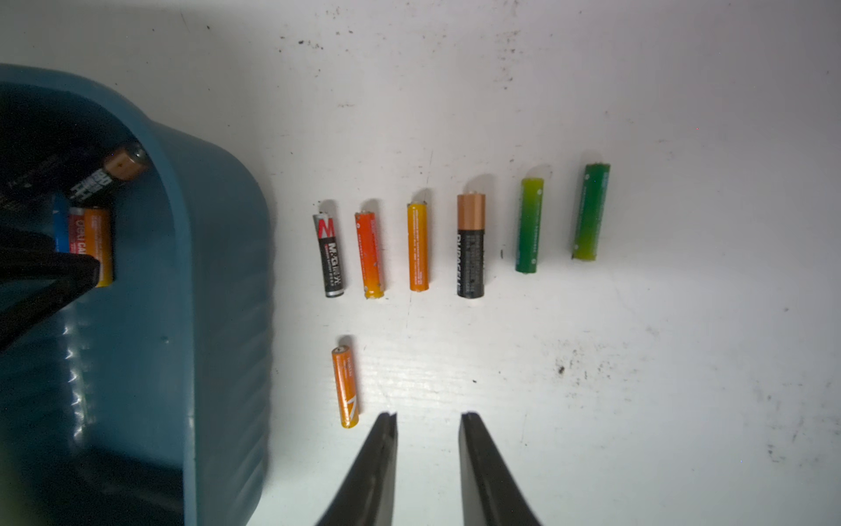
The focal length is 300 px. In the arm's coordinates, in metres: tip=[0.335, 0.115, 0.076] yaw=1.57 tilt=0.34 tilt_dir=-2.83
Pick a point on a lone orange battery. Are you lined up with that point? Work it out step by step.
Lone orange battery: pixel (345, 387)
Where the gripper would land: (435, 341)
Offset right in the image ≈ -0.049 m
Offset up in the image ≈ -0.024 m
Image right, in the arm's axes = (cos(yaw), sin(yaw)) = (cos(1.57), sin(1.57)) = (0.001, 1.000)
Image up, in the arm's axes = (-sin(yaw), cos(yaw)) = (-1.000, 0.001)
Move = offset right · image right + offset up · image up = -0.049 · (0.001, 1.000) + (-0.024) · (-1.000, 0.001) = (0.024, -0.049) m
New position = tip + move = (0.335, 0.115) + (0.024, -0.049) = (0.359, 0.066) m
Distance to move = √(0.024² + (-0.049)²) = 0.055 m
Lined up (within 0.02 m)? 0.055 ≥ 0.02, so no
